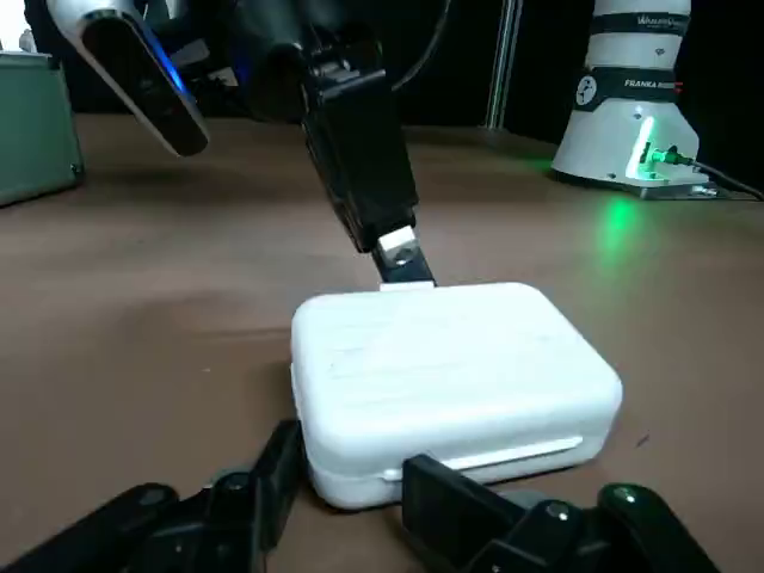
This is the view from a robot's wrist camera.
Along the gripper's pointing direction, the metal first-aid case at (x=41, y=158) lies ahead of the fingertips by 27.9 cm.
In the end effector frame, the vertical misalignment between the approach axis and the metal first-aid case at (x=41, y=158) is 14.0 cm up.
